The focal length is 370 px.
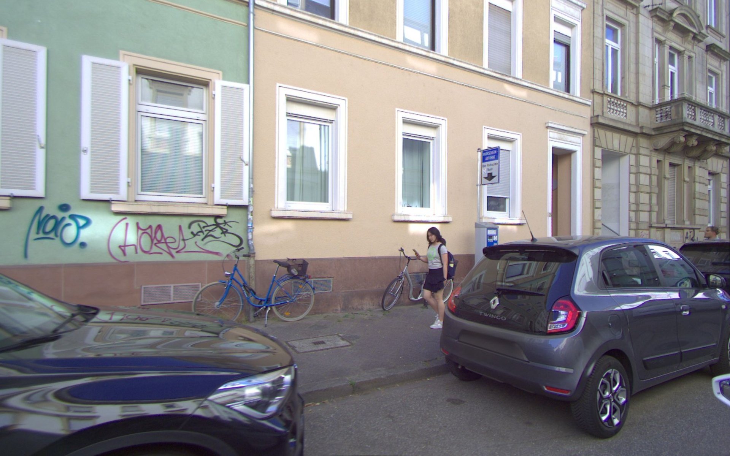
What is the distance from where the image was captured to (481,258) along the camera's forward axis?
394 centimetres

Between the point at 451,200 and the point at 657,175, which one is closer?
the point at 451,200

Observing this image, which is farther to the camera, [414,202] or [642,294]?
[414,202]

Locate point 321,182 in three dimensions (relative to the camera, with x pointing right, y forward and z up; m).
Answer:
(-0.92, 7.44, 0.93)

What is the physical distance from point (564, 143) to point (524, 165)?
175 centimetres

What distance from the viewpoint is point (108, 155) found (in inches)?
203

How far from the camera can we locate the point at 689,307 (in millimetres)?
3664

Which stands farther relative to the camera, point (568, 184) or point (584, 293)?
point (568, 184)

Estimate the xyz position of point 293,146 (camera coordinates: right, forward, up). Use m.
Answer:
(-1.45, 7.27, 1.57)

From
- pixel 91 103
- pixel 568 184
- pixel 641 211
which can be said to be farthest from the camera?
pixel 641 211

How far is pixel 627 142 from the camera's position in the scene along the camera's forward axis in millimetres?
11868

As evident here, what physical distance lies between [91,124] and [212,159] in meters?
1.56

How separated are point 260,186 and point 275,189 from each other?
0.27 meters

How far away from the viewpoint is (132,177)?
546cm

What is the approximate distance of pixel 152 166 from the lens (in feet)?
18.7

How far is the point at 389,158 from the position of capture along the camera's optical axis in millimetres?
7481

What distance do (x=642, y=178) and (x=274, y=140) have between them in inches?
471

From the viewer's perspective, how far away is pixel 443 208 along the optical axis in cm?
815

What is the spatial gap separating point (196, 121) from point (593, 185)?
34.6ft

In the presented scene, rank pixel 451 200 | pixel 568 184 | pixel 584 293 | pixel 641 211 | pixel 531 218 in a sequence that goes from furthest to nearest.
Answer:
1. pixel 641 211
2. pixel 568 184
3. pixel 531 218
4. pixel 451 200
5. pixel 584 293

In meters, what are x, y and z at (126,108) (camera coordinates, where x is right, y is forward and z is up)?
(-3.43, 5.32, 1.67)

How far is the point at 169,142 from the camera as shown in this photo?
579 centimetres

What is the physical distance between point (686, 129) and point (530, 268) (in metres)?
11.3
